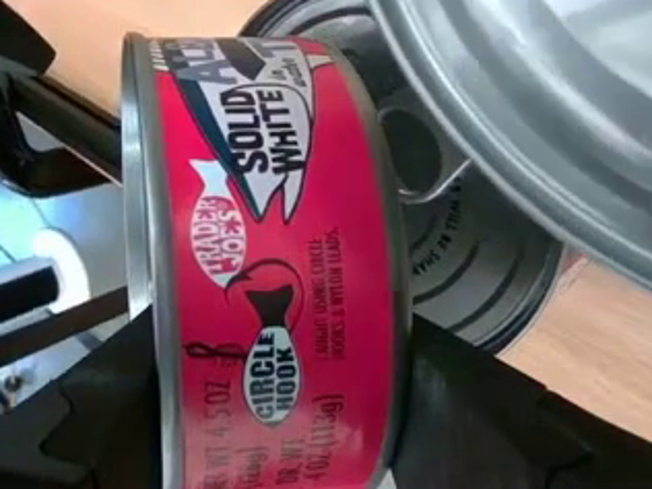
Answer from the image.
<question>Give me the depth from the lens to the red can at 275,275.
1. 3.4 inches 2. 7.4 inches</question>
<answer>1.</answer>
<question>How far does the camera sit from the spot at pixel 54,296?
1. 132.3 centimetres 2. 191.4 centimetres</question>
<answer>2.</answer>
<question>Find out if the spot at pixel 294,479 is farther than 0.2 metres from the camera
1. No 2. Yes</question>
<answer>1.</answer>
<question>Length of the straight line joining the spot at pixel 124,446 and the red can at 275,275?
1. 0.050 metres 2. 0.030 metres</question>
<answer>2.</answer>
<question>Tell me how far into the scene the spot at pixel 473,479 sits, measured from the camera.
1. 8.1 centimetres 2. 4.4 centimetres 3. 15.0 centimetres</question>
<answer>1.</answer>
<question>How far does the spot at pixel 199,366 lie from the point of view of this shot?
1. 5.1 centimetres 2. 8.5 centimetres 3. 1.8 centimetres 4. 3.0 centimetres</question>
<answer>2.</answer>
